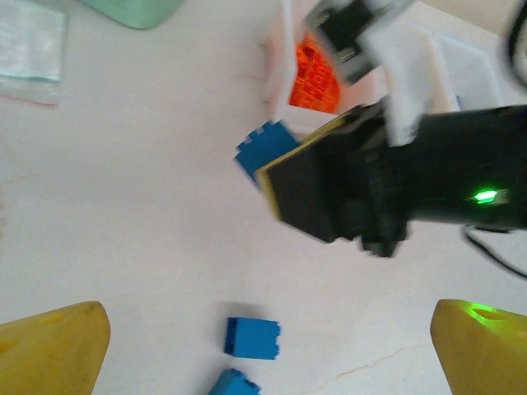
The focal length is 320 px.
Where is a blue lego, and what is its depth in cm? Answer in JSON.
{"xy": [251, 337], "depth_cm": 27.4}
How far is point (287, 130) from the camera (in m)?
0.221
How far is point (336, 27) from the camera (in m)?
0.143
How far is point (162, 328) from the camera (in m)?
0.279
